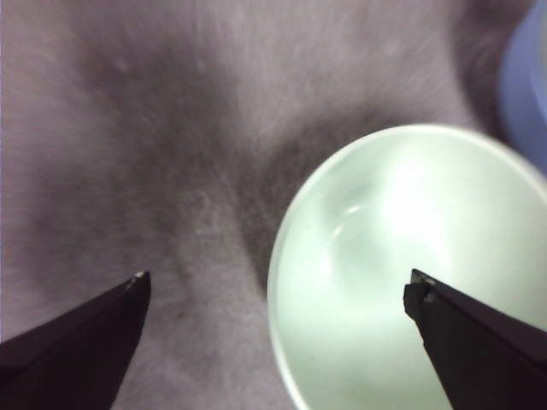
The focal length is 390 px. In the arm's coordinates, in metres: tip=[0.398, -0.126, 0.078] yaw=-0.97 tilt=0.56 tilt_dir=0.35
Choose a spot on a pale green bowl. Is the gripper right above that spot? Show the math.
Pale green bowl: at (438, 200)
Spot straight below the gripper: (276, 283)
Offset right in the picture ~ 0.087 m
Offset up in the picture ~ 0.041 m
Picture right, in the arm's axes = (cos(yaw), sin(yaw)) = (cos(-0.97), sin(-0.97)) = (0.565, -0.825)
Picture up, in the arm's axes = (-sin(yaw), cos(yaw)) = (0.825, 0.565)
Move = offset right * picture right + offset up * picture up = 0.087 * (0.565, -0.825) + 0.041 * (0.825, 0.565) = (0.083, -0.049) m
Target = tip + move = (0.398, -0.126) + (0.083, -0.049) = (0.481, -0.175) m
Distance to move = sqrt(0.083**2 + (-0.049)**2) = 0.096 m
Lined up (within 0.02 m)? 0.096 >= 0.02, so no
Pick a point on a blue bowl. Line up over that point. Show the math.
Blue bowl: at (523, 79)
Spot straight below the gripper: (276, 283)
Offset right in the picture ~ 0.127 m
Offset up in the picture ~ 0.099 m
Picture right, in the arm's axes = (cos(yaw), sin(yaw)) = (cos(-0.97), sin(-0.97)) = (0.565, -0.825)
Picture up, in the arm's axes = (-sin(yaw), cos(yaw)) = (0.825, 0.565)
Move = offset right * picture right + offset up * picture up = 0.127 * (0.565, -0.825) + 0.099 * (0.825, 0.565) = (0.153, -0.049) m
Target = tip + move = (0.398, -0.126) + (0.153, -0.049) = (0.551, -0.175) m
Distance to move = sqrt(0.153**2 + (-0.049)**2) = 0.161 m
Lined up before moving (within 0.02 m)? 0.161 >= 0.02, so no
